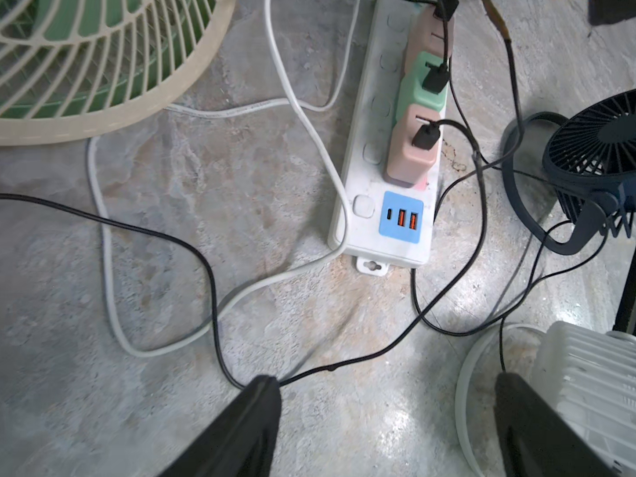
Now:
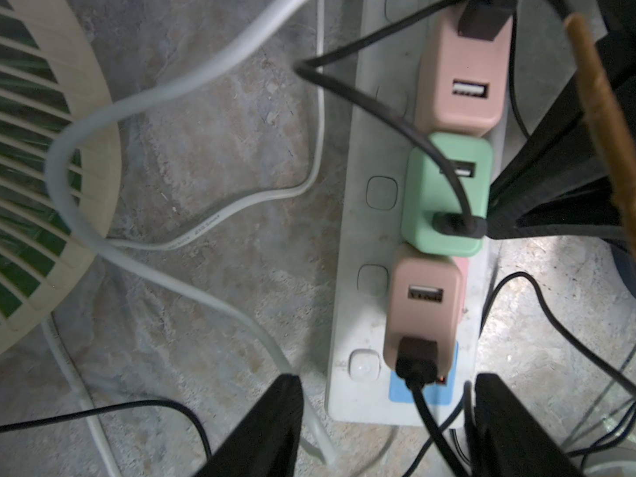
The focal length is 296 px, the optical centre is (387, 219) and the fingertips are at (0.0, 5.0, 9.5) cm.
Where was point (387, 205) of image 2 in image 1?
[384, 113]
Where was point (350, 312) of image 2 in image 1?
[357, 169]
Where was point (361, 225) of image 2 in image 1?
[368, 119]
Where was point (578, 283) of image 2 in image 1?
[488, 205]
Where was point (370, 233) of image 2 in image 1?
[373, 124]
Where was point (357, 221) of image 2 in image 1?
[365, 116]
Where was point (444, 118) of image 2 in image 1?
[428, 46]
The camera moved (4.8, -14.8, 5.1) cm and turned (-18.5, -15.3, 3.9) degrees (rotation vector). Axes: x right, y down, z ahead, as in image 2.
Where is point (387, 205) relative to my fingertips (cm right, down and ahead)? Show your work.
In image 1: (384, 113)
Lens distortion: small
Corrected for the turn = (384, 113) rotated by (18.5, 15.3, -3.9) degrees = (460, -23)
Disparity in y = -23 - 205 = -228 px
Pixels from centre = -23 - 219 = -242 px
Depth = (focal length * move down - pixels from centre * move ahead) / disparity = (296 * (-14.8) - (-242) * 5.1) / (-228) = (-4380.8 - (-1234.2)) / (-228) = -3146.6 / (-228) = 13.8 cm
Right of the camera = (x - centre x) * depth / focal length = (387 - 387) * 13.8 / 296 = 0.0 cm
Down from the camera = (y - centre y) * depth / focal length = (205 - 219) * 13.8 / 296 = -0.7 cm
Offset = (right, down, depth) - fingertips = (0.0, -0.7, 13.8) - (0.0, 5.0, 9.5) = (0.0, -5.7, 4.3) cm
Between the fingers? no
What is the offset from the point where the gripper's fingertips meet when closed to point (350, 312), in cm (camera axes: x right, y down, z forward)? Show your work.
In image 1: (357, 169)
Lens distortion: small
Corrected for the turn = (357, 169) rotated by (18.5, 15.3, -3.9) degrees = (431, 59)
Disparity in y = 59 - 312 = -253 px
Pixels from centre = 59 - 219 = -160 px
Depth = (focal length * move down - pixels from centre * move ahead) / disparity = (296 * (-14.8) - (-160) * 5.1) / (-253) = (-4380.8 - (-816)) / (-253) = -3564.8 / (-253) = 14.1 cm
Right of the camera: about -1.8 cm
Down from the camera: about 4.1 cm
Offset = (right, down, depth) - fingertips = (-1.8, 4.1, 14.1) - (0.0, 5.0, 9.5) = (-1.8, -0.9, 4.6) cm
Between the fingers? no
